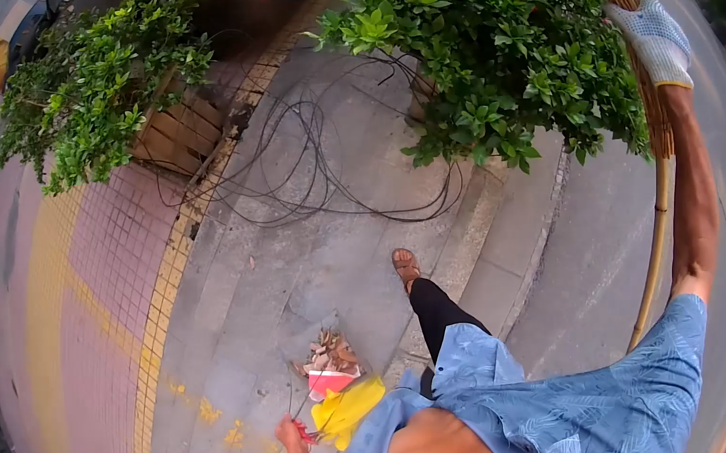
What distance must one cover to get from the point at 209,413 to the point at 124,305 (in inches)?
41.30

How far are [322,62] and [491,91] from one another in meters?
1.387

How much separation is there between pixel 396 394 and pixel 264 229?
123.2cm

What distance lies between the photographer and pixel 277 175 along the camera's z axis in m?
1.519

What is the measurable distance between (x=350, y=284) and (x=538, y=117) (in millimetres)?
1125

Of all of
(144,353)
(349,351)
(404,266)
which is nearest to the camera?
(349,351)

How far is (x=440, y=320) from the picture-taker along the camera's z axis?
0.760 meters

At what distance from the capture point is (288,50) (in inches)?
66.37

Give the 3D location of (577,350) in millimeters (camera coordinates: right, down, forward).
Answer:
(1334, 728, 1327)

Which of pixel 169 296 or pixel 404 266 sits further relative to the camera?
pixel 169 296

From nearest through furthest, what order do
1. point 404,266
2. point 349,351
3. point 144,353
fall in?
point 349,351 → point 404,266 → point 144,353

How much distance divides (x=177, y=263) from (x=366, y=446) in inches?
66.84

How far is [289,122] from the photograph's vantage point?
1.583 metres

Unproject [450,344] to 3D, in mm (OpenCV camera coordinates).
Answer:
(213, 280, 645)

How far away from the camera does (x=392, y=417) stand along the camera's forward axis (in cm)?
36.7

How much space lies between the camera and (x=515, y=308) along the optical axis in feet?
4.684

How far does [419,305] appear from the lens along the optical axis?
871 millimetres

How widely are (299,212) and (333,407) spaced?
0.969m

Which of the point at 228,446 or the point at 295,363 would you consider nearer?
the point at 295,363

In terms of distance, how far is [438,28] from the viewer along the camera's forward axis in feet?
1.760

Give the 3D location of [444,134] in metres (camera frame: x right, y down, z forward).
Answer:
(0.245, -0.280, 0.833)

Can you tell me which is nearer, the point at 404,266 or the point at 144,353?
the point at 404,266

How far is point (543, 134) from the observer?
1.502 m
